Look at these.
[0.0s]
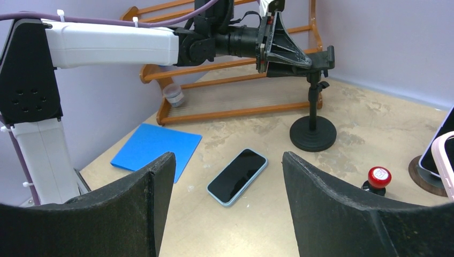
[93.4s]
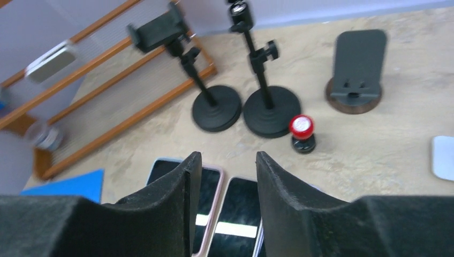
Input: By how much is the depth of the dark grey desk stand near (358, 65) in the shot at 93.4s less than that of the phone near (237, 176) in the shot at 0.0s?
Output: 0.201m
